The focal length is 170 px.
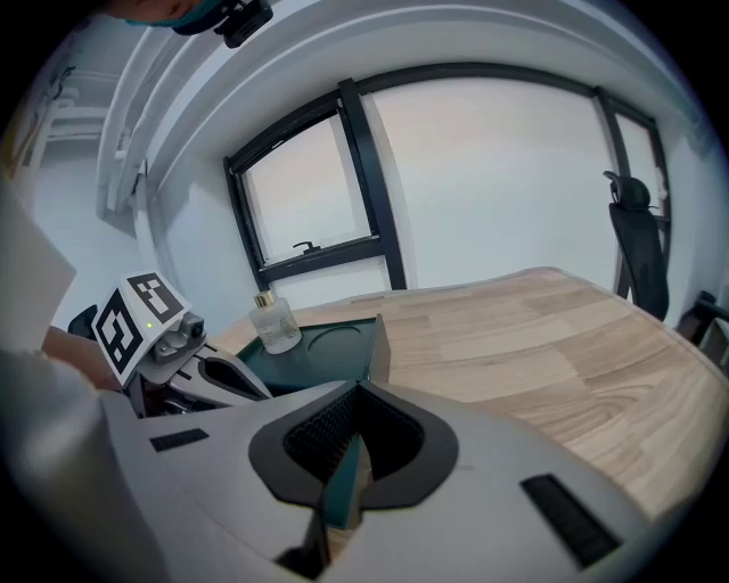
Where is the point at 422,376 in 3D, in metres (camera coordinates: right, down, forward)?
(0.083, 0.115, 0.226)

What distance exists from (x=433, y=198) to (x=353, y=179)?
38.9 centimetres

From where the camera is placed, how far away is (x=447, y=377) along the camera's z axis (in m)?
0.210

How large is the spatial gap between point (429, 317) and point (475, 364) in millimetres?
168

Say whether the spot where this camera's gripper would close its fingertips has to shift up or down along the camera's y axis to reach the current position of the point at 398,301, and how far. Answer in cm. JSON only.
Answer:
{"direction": "up", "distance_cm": 3.6}

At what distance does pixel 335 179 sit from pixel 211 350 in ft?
2.901

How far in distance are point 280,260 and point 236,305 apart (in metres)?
0.384

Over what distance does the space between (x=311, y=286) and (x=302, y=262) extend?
0.499 feet

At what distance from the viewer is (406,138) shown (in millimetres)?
617

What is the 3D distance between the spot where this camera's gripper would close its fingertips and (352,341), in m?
0.134

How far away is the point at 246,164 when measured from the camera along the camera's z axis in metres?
0.766

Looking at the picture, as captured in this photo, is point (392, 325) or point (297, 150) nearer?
point (392, 325)

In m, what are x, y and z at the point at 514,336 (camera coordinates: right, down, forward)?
(0.251, 0.068, 0.230)

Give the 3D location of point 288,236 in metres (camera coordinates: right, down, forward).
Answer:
(-0.439, -0.349, 0.936)

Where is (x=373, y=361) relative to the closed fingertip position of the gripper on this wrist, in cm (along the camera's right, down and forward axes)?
(1.7, 2.0, 7.7)

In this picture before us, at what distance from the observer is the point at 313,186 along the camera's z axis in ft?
2.604

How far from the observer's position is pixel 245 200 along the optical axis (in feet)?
2.853

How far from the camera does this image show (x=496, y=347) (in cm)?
22.5

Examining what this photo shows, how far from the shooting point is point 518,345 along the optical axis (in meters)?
0.209

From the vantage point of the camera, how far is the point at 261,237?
0.975 meters

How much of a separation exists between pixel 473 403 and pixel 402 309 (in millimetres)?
299

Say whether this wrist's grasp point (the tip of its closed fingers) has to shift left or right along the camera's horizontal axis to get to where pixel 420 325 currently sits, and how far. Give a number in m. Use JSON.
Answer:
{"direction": "right", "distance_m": 0.128}

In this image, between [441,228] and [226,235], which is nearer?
[441,228]

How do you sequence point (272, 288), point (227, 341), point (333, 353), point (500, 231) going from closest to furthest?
point (333, 353) < point (227, 341) < point (500, 231) < point (272, 288)

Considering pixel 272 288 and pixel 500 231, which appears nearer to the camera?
pixel 500 231

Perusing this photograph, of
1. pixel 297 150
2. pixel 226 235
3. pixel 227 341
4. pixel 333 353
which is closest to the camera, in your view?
pixel 333 353

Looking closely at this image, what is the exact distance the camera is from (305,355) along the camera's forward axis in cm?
23.0
